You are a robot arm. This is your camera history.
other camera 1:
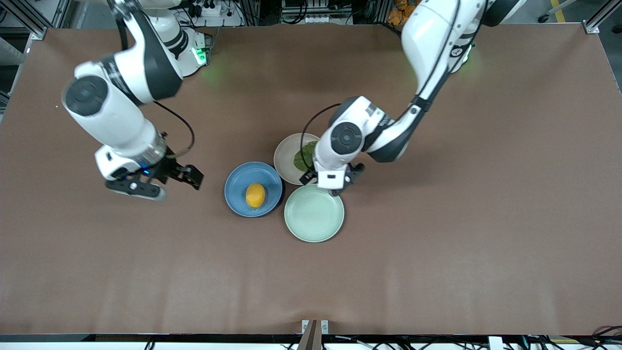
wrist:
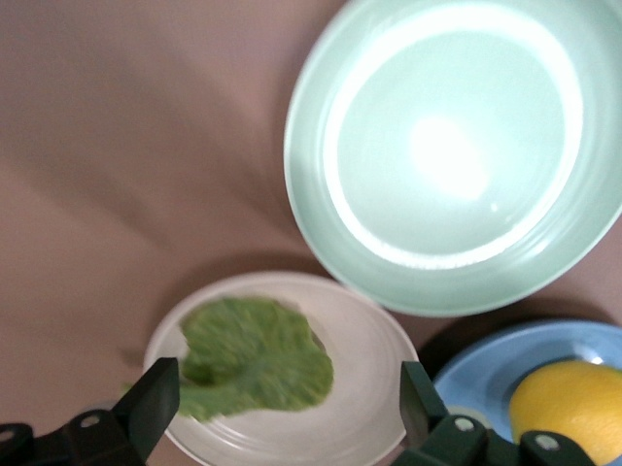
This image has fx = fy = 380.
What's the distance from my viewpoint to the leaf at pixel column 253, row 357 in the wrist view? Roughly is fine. ~11 in
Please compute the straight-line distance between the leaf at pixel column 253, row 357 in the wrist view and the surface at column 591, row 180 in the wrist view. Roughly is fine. ~10 in
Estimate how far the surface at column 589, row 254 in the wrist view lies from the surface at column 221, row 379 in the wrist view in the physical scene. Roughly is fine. ~11 in
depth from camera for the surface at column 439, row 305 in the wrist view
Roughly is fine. ~9 in
